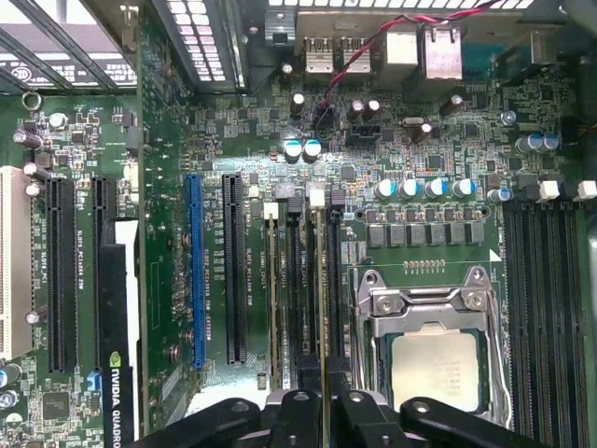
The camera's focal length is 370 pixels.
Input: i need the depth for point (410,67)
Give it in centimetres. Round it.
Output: About 17 centimetres from the camera.
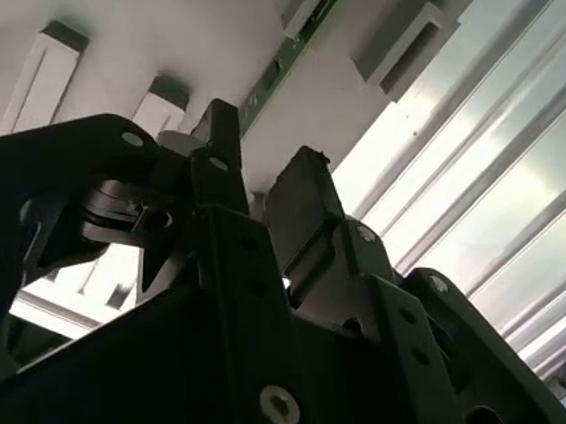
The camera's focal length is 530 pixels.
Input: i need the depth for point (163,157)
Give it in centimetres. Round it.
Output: About 11 centimetres from the camera.
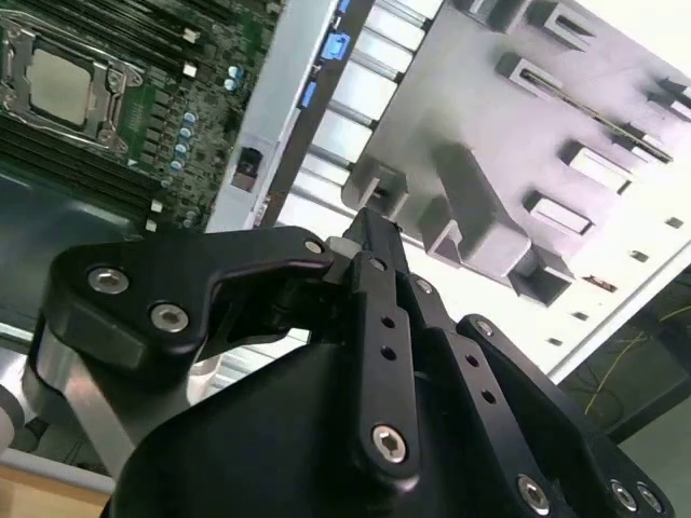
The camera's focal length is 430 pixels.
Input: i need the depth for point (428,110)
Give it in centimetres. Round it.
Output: About 32 centimetres from the camera.
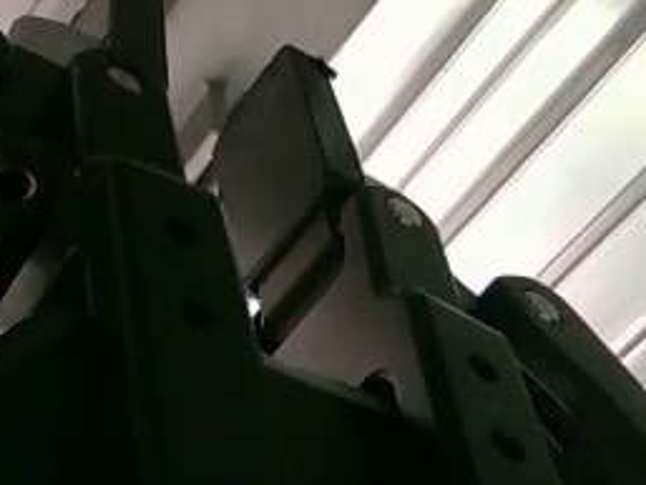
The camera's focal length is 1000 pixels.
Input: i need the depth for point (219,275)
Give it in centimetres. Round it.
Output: About 9 centimetres from the camera.
